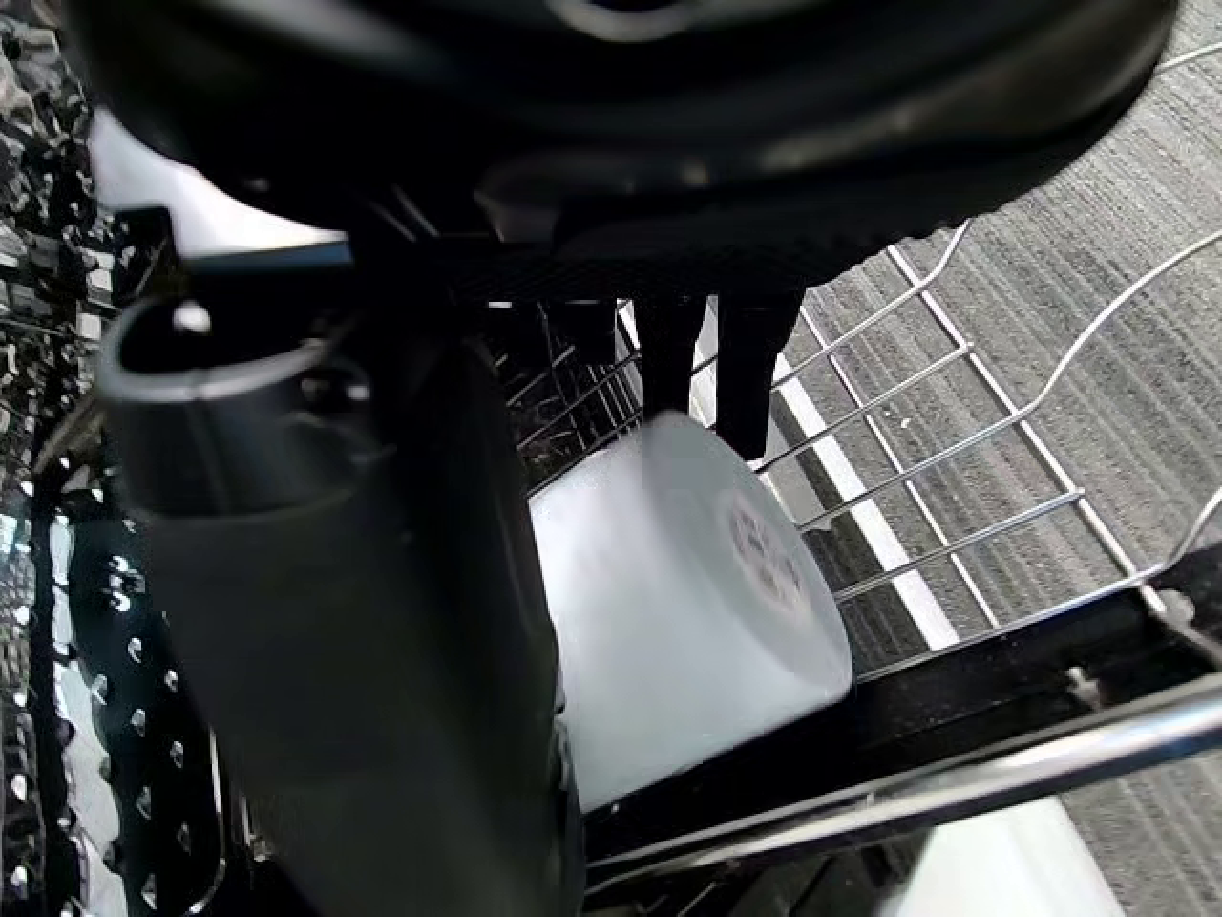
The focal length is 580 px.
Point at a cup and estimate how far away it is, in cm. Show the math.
Location: (671, 595)
Edges: (595, 453), (729, 749)
Apparent size = sqrt((729 - 595)^2 + (749 - 453)^2) = 325 px
Physical size: about 5.4 cm
Depth = focal length * physical size / apparent size = 580 * 5.4 / 325 = 9.6 cm
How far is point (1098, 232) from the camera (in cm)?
49.8
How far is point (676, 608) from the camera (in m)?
0.089
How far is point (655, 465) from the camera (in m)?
0.094
